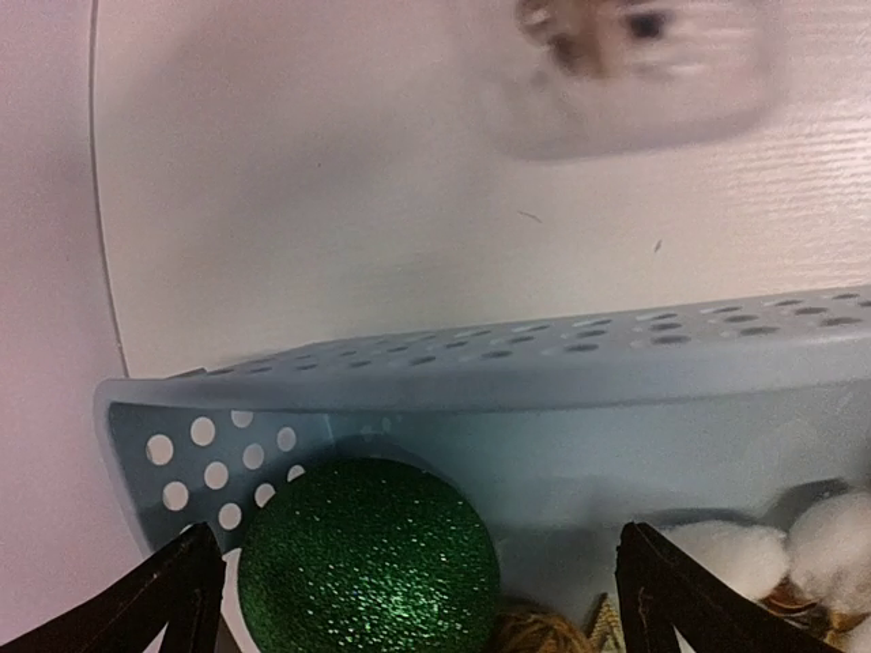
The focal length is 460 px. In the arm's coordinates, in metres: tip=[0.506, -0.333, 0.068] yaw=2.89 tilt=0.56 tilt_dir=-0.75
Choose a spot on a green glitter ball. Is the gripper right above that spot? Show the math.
Green glitter ball: pixel (368, 557)
Spot straight below the gripper: (505, 461)
Offset right in the image ≈ -0.015 m
Offset up in the image ≈ -0.006 m
Image right, in the arm's axes = (cos(yaw), sin(yaw)) = (cos(2.89), sin(2.89)) = (-0.969, 0.249)
Image up, in the arm's axes = (-sin(yaw), cos(yaw)) = (-0.249, -0.969)
Move = offset right × image right + offset up × image up = -0.015 × (-0.969, 0.249) + (-0.006) × (-0.249, -0.969) = (0.016, 0.002) m
New position = tip + move = (0.506, -0.333) + (0.016, 0.002) = (0.522, -0.331) m
Length of the move = √(0.016² + 0.002²) = 0.016 m
Lined up (within 0.02 m)? 0.016 < 0.02, so yes
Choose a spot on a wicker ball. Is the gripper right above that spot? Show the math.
Wicker ball: pixel (527, 629)
Spot straight below the gripper: (505, 461)
Offset right in the image ≈ 0.019 m
Offset up in the image ≈ -0.050 m
Image right, in the arm's axes = (cos(yaw), sin(yaw)) = (cos(2.89), sin(2.89)) = (-0.969, 0.249)
Image up, in the arm's axes = (-sin(yaw), cos(yaw)) = (-0.249, -0.969)
Move = offset right × image right + offset up × image up = 0.019 × (-0.969, 0.249) + (-0.050) × (-0.249, -0.969) = (-0.006, 0.053) m
New position = tip + move = (0.506, -0.333) + (-0.006, 0.053) = (0.500, -0.280) m
Length of the move = √((-0.006)² + 0.053²) = 0.053 m
Lined up (within 0.02 m)? 0.053 ≥ 0.02, so no
